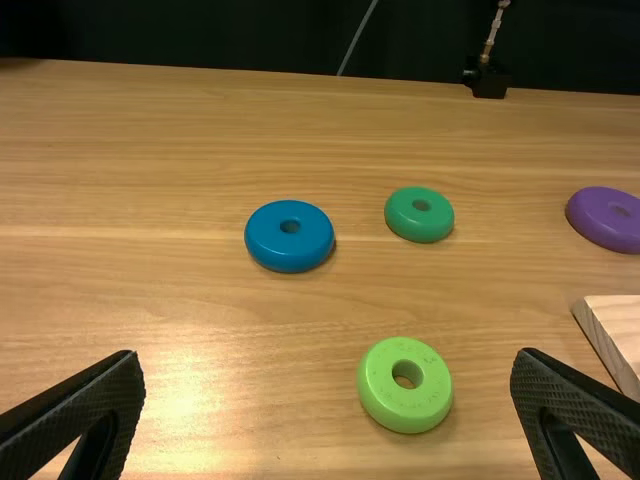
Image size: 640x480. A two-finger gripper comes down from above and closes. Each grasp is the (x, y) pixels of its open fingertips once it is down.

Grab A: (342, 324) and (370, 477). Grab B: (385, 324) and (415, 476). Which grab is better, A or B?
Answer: B

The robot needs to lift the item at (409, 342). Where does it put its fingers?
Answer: [[343, 358], [464, 425]]

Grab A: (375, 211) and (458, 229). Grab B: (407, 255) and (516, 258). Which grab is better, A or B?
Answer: A

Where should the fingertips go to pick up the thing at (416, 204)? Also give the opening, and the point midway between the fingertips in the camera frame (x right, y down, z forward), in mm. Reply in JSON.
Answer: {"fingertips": [[372, 207], [464, 233]], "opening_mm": 79, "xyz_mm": [79, -15, 332]}

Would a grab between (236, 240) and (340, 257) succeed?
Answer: Yes

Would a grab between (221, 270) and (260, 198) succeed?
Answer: No

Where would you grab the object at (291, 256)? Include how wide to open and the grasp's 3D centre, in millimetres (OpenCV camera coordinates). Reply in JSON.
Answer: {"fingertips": [[232, 239], [345, 242]], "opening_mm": 86, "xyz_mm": [-26, 2, 300]}

